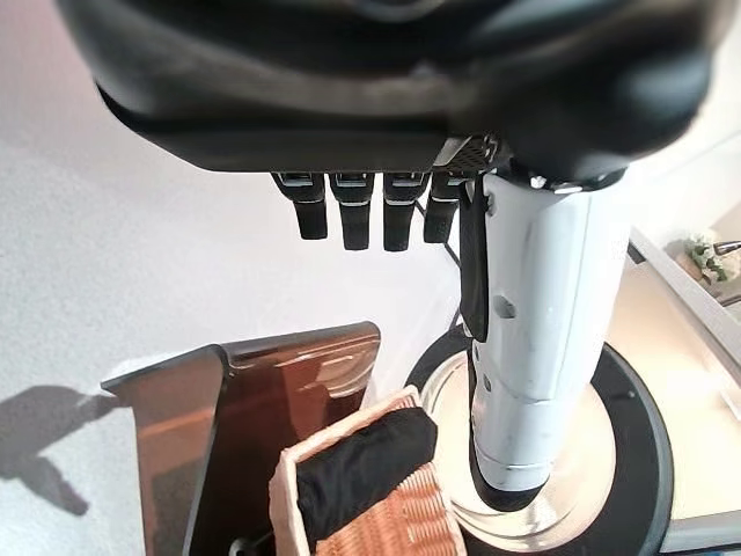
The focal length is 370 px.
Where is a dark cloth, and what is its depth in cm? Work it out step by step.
Position in the image: (351, 475)
Endpoints: (339, 441), (381, 498)
Size in pixels = √((381 - 339)² + (498 - 441)²) = 71 px
Real size ≈ 7.0 cm
Depth = focal length · real size / size in pixels = 370 · 7.0 / 71 = 36.5 cm
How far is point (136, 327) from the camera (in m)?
0.578
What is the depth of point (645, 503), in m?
0.424
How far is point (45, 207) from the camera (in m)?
0.548
